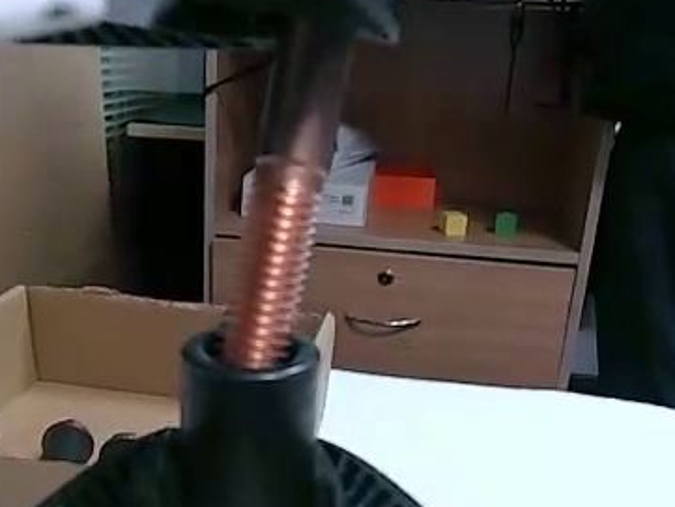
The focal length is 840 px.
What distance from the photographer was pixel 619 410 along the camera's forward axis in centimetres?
43.4

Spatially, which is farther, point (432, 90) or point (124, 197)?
point (124, 197)

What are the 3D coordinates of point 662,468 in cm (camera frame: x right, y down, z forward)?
(14.3, 9.5, 37.8)

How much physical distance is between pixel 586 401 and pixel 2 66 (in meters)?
1.106

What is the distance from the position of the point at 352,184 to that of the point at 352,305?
0.618 ft

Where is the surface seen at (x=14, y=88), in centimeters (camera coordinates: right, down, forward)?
(-50.2, -25.5, 130.8)

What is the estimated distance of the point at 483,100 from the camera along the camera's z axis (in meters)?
1.464

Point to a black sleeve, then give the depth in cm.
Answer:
(251, 464), 11.5 cm

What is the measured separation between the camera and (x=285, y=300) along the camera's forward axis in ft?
0.371

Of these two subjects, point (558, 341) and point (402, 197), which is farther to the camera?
point (402, 197)

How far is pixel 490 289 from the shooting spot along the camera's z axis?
1.212 m

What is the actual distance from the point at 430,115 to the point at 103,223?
2.197 feet

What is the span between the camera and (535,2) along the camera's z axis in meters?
1.129

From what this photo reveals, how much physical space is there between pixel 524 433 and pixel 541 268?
0.815m

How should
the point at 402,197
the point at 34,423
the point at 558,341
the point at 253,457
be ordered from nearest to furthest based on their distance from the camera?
the point at 253,457
the point at 34,423
the point at 558,341
the point at 402,197

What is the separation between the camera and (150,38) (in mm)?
127

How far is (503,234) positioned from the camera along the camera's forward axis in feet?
4.174

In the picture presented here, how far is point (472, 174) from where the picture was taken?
4.919ft
